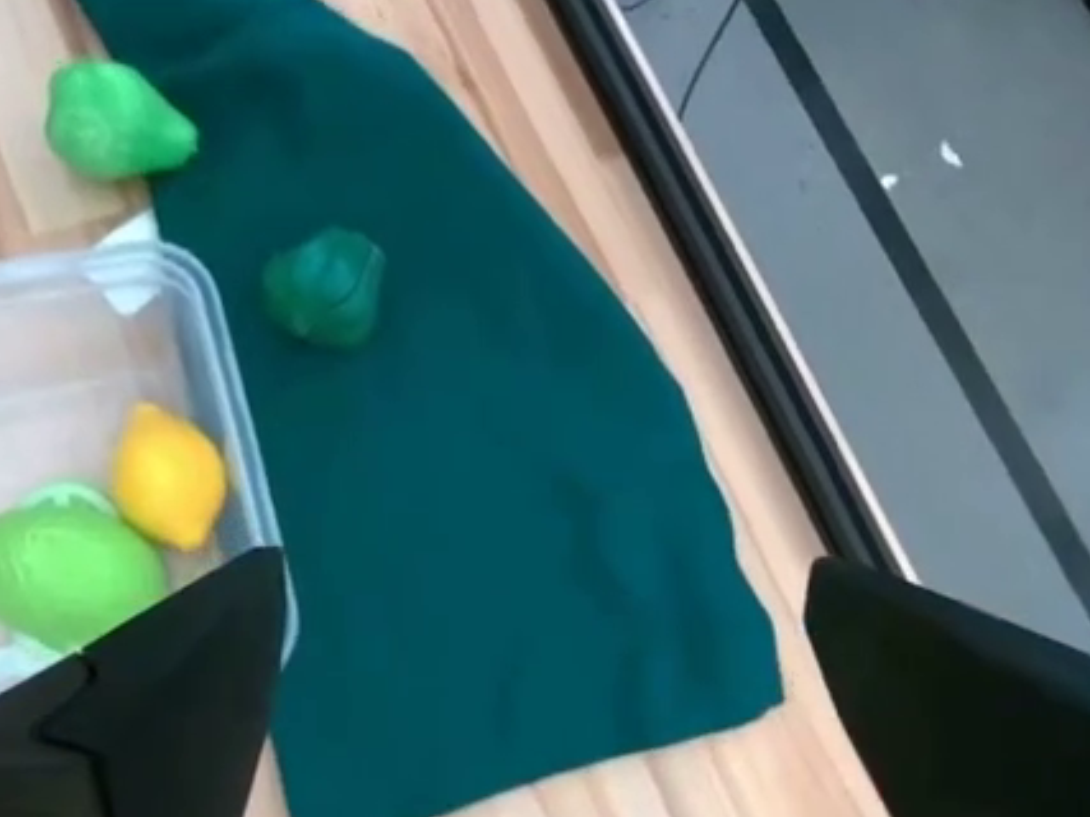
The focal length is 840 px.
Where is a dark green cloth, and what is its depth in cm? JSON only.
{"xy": [534, 637], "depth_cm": 36.7}
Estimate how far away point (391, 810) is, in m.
0.336
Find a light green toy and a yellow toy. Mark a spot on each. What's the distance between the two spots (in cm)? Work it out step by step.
Light green toy: at (121, 134), depth ≈ 35.0 cm
Yellow toy: at (172, 463), depth ≈ 31.7 cm
Offset across the image ≈ 14.3 cm
Depth offset = 35.0 − 31.7 = 3.3 cm
Total distance = √(offset across the image² + depth offset²) = √(14.3² + 3.3²) = 14.7 cm
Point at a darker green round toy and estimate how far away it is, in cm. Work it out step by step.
Position in the image: (325, 277)
Edges: (263, 279), (380, 294)
Size in pixels = √((380 − 263)² + (294 − 279)²) = 118 px
Physical size ≈ 4.9 cm
Distance = focal length × physical size / size in pixels = 840 × 4.9 / 118 = 34.9 cm
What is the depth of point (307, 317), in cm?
35.0
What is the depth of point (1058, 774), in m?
0.070
